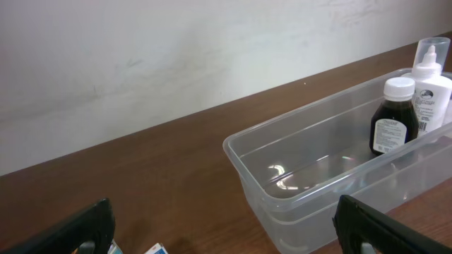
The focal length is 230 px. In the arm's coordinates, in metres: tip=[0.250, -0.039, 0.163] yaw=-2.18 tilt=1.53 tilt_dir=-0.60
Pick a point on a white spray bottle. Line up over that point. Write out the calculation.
White spray bottle: at (433, 85)
Spot straight below the gripper: below the image
Error right in the image: about 0.263 m
Error up in the image: about 0.221 m
Image right, in the arm's axes = (cos(yaw), sin(yaw)) = (cos(-2.18), sin(-2.18)) = (-0.572, -0.820)
Image up, in the arm's axes = (-sin(yaw), cos(yaw)) = (0.820, -0.572)
Move = error right * image right + error up * image up = 0.263 * (-0.572, -0.820) + 0.221 * (0.820, -0.572) = (0.031, -0.342) m
Goal = tip + move = (0.250, -0.039) + (0.031, -0.342) = (0.281, -0.381) m
Length of the move = sqrt(0.031^2 + (-0.342)^2) = 0.343 m
Already lined up (within 0.02 m)? 0.343 >= 0.02, so no
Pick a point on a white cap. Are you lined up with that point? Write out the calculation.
White cap: at (399, 85)
Spot straight below the gripper: below the image
Error right in the image: about 0.205 m
Error up in the image: about 0.201 m
Image right, in the arm's axes = (cos(yaw), sin(yaw)) = (cos(-2.18), sin(-2.18)) = (-0.572, -0.820)
Image up, in the arm's axes = (-sin(yaw), cos(yaw)) = (0.820, -0.572)
Move = error right * image right + error up * image up = 0.205 * (-0.572, -0.820) + 0.201 * (0.820, -0.572) = (0.048, -0.283) m
Goal = tip + move = (0.250, -0.039) + (0.048, -0.283) = (0.298, -0.322) m
Length of the move = sqrt(0.048^2 + (-0.283)^2) = 0.287 m
Lined up (within 0.02 m)? 0.287 >= 0.02, so no
